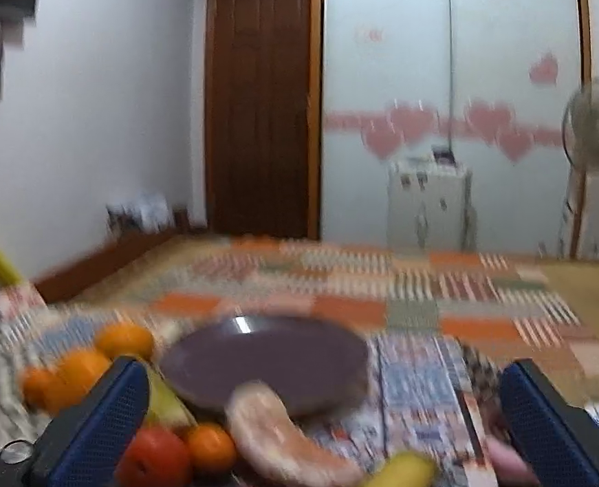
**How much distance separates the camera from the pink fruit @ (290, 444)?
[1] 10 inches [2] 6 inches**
[1]

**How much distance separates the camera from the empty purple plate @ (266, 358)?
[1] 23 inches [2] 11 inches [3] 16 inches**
[3]

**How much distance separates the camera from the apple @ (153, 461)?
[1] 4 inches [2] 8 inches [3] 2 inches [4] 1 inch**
[2]

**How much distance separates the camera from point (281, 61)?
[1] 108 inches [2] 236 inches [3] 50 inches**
[1]

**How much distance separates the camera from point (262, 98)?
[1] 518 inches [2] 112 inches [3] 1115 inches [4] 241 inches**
[2]

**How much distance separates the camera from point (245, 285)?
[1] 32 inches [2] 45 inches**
[2]

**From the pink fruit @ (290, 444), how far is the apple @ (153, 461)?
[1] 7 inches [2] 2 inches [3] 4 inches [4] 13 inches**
[3]

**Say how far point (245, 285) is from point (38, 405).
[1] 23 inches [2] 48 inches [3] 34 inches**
[3]

